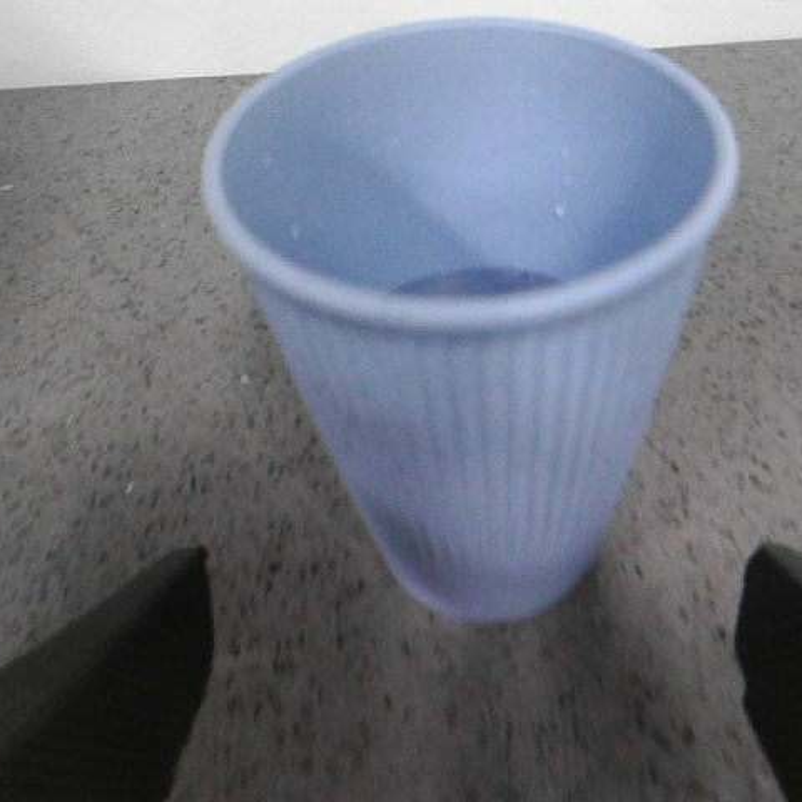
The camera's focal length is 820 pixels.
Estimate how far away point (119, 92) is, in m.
0.36
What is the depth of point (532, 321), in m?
0.10
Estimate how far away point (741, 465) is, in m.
0.22
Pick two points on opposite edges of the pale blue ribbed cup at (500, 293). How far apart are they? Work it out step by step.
Actual span ≈ 7.4 cm
Edge pixels: (302, 394), (735, 176)
Apparent span = sqrt((735 - 302)^2 + (394 - 176)^2) = 485 px
